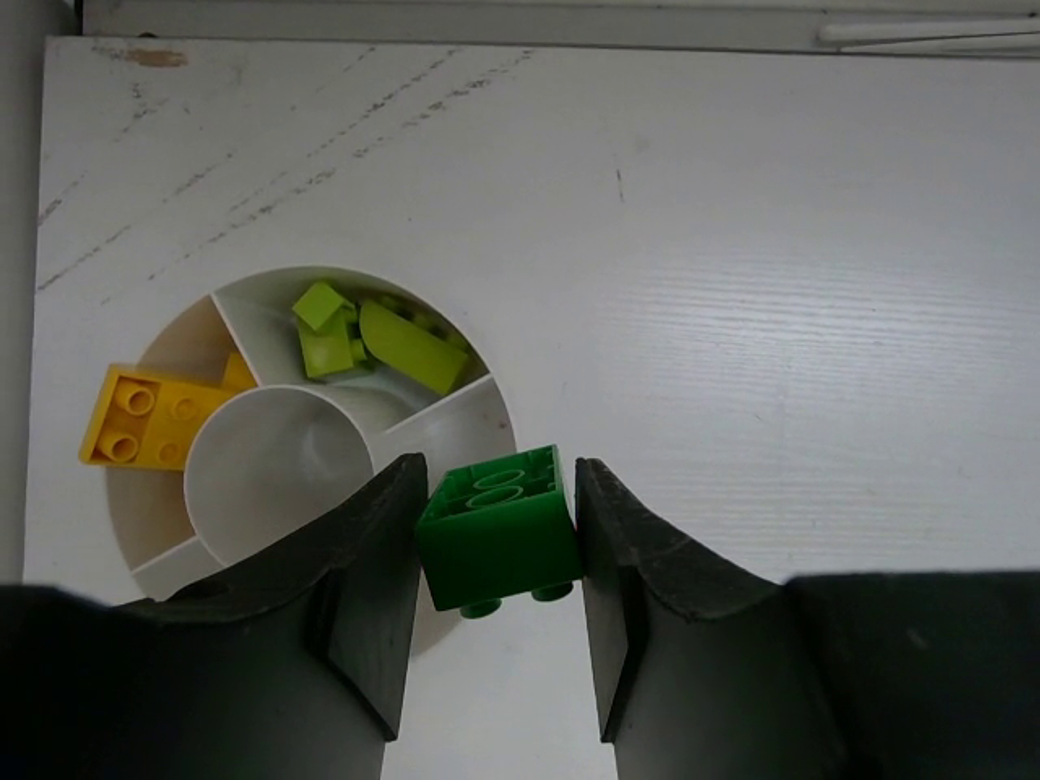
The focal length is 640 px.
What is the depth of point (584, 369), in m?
0.311
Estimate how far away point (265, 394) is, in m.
0.199
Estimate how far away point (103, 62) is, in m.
0.317
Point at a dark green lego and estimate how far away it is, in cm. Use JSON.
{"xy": [498, 530], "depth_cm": 11.9}
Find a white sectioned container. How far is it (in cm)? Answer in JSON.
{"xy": [280, 475], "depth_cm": 25.8}
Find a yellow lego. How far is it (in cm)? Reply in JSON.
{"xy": [151, 418], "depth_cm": 21.0}
